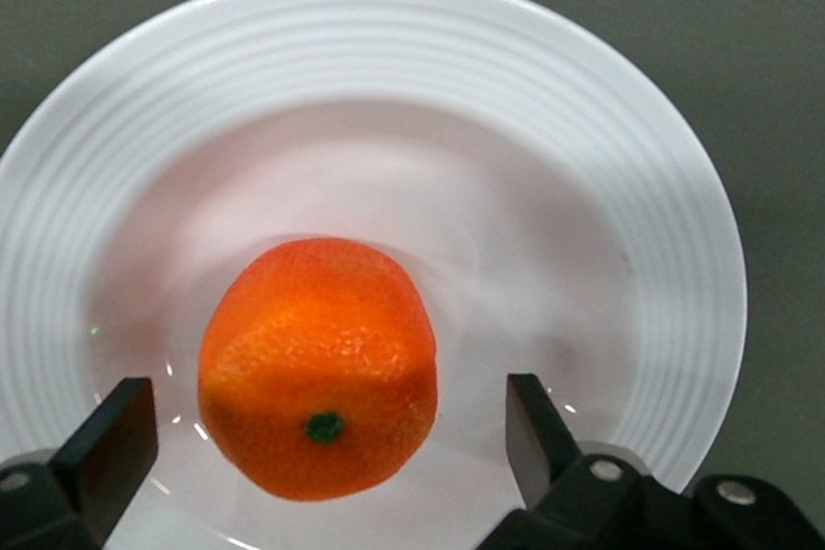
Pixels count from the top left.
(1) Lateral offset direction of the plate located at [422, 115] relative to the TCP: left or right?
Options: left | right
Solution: right
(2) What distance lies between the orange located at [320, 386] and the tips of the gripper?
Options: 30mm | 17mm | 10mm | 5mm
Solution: 30mm
